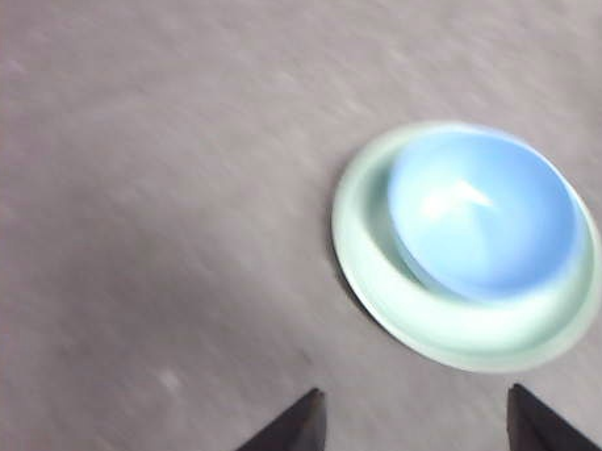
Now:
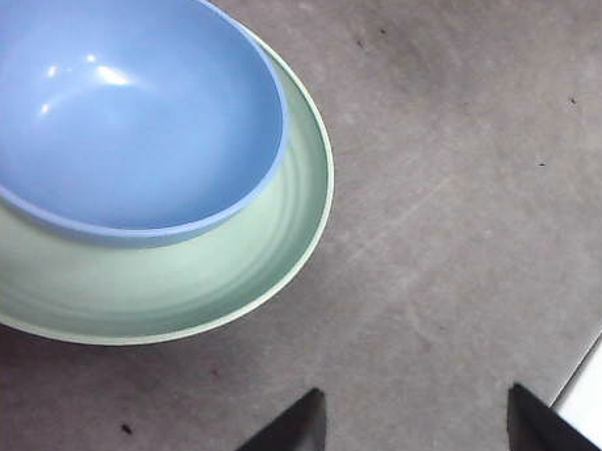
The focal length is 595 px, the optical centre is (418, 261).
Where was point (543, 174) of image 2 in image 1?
out of view
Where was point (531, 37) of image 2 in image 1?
out of view
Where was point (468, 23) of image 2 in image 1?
out of view
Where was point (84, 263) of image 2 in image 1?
hidden
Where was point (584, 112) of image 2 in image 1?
out of view
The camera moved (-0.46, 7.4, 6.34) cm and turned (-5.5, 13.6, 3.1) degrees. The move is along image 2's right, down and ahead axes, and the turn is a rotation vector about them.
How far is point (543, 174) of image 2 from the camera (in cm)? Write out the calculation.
Match in image 1: out of view, so can't triangulate
Depth ≈ 43.5 cm
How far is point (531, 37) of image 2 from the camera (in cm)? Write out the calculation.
Match in image 1: out of view, so can't triangulate
Depth ≈ 49.3 cm
